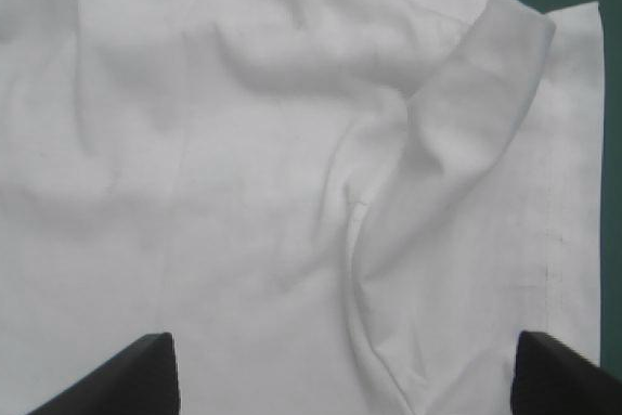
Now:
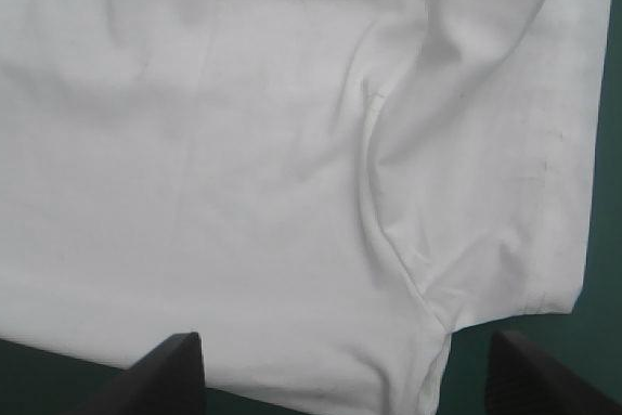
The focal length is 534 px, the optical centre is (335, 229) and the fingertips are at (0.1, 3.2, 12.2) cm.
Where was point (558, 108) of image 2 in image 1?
[556, 210]
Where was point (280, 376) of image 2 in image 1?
out of view
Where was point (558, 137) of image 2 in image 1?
[558, 241]
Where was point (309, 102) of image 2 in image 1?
[289, 208]
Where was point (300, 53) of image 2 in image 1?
[278, 157]
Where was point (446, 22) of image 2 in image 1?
[426, 131]
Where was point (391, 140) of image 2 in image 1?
[376, 253]
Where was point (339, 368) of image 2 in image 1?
out of view
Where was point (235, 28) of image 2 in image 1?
[210, 133]
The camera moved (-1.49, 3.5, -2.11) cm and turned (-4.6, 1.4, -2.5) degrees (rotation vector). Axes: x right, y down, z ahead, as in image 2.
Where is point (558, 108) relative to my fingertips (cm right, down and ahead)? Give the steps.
Same point in image 1: (556, 210)
Lens distortion: small
With the camera's turn undone = (556, 210) rotated by (4.6, -1.4, 2.5) degrees = (544, 177)
Shift in y = 177 - 108 = 69 px
Pixels from centre = 177 - 229 = -52 px
Depth = (focal length * move down - pixels from centre * move ahead) / shift = (534 * 3.5 - (-52) * (-2.11)) / 69 = (1869 - 109.72) / 69 = 1759.28 / 69 = 25.5 cm
Right of the camera: about 10.5 cm
Down from the camera: about -5.7 cm
From the fingertips = (right, down, depth) - fingertips = (10.5, -5.7, 25.5) - (0.1, 3.2, 12.2) = (10.4, -8.9, 13.3) cm
If I closed now, would that point be between the fingertips? no
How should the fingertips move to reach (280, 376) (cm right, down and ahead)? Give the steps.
Same point in image 1: out of view, so can't triangulate
Depth: about 28.0 cm
Right of the camera = (x - centre x) * depth / focal length = (280 - 335) * 28.0 / 534 = -2.9 cm
Down from the camera = (y - centre y) * depth / focal length = (376 - 229) * 28.0 / 534 = 7.7 cm
From the fingertips = (right, down, depth) - fingertips = (-2.9, 7.7, 28.0) - (0.1, 3.2, 12.2) = (-3.0, 4.5, 15.8) cm
If I closed now, would that point be between the fingertips? no
